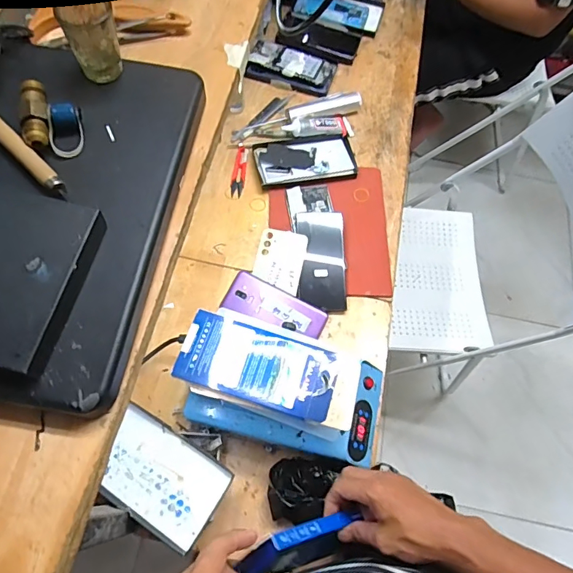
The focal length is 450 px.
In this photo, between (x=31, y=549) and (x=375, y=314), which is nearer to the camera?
(x=31, y=549)

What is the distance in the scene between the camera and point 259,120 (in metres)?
0.841

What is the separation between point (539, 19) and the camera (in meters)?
0.981

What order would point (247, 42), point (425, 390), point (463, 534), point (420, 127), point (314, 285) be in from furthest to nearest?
point (420, 127) → point (425, 390) → point (314, 285) → point (463, 534) → point (247, 42)

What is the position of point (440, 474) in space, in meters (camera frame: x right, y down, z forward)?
(0.438, 0.537, 1.312)

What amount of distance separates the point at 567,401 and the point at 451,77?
0.993m

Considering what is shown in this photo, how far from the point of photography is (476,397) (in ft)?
4.520

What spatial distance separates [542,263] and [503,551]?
1.358 m

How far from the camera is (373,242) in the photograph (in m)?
0.756

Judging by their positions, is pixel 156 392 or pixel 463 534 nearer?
pixel 463 534

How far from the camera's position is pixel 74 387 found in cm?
24.1

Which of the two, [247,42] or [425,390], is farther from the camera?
[425,390]

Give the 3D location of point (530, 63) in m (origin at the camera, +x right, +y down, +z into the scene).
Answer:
(0.597, -0.547, 1.126)

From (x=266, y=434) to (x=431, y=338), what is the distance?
575mm

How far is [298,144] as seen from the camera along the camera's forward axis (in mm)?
814

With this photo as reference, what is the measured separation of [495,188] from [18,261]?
165.7cm

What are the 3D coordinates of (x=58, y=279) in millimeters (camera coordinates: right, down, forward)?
(-126, -4, 247)

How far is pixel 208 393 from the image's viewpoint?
20.62 inches

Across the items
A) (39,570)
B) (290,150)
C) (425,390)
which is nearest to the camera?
(39,570)

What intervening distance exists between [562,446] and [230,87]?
142.3 cm

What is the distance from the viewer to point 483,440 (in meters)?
1.344

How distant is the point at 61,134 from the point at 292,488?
0.476 metres

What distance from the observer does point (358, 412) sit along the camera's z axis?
23.51 inches
